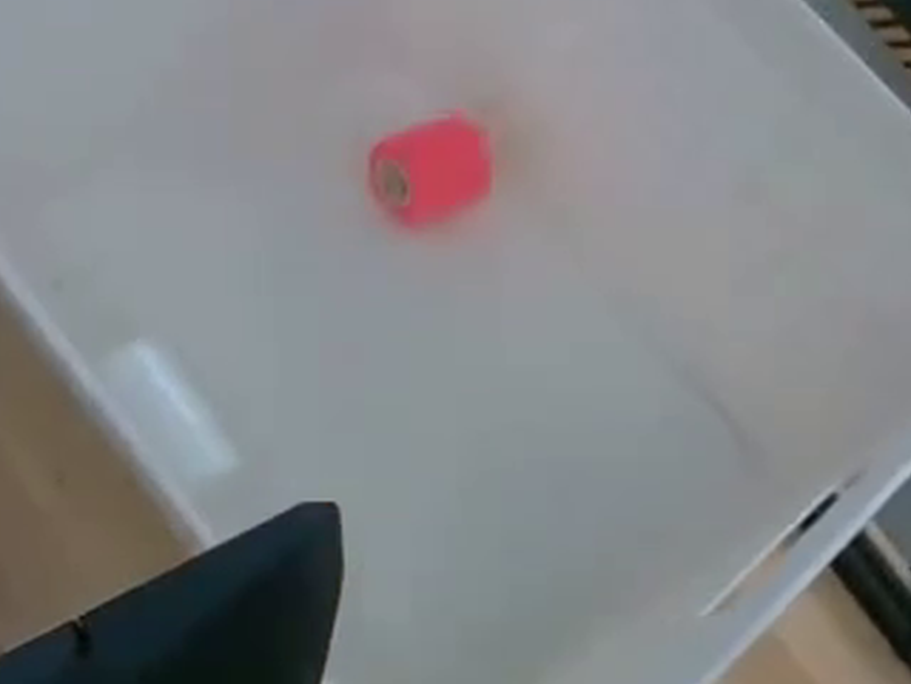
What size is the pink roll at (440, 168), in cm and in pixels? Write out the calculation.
Real size ≈ 6.9 cm
Opposite edges: (375, 194), (492, 149)
Size in the image = √((492 - 375)² + (194 - 149)²) = 125 px
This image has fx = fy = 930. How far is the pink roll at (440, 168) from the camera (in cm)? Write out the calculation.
Distance from the camera = focal length × real size / size in the image = 930 × 6.9 / 125 = 51.3 cm
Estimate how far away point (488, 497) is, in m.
0.465
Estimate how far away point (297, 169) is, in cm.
50.7
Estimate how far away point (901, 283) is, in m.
0.402
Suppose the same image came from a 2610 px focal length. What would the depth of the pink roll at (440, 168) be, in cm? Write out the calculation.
Distance from the camera = focal length × real size / size in the image = 2610 × 6.9 / 125 = 144.1 cm
